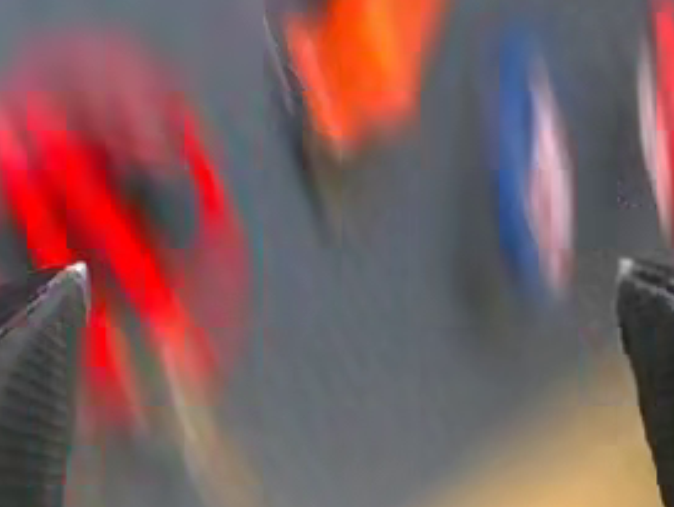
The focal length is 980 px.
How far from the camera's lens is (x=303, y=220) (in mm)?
401

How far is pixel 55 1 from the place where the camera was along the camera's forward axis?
29.7cm

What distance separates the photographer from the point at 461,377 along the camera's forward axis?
533mm

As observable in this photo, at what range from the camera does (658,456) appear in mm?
101

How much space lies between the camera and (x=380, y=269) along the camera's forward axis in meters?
0.452

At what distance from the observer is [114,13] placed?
1.025 ft

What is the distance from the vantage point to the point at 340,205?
1.364 ft

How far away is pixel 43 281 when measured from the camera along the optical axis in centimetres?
9.5
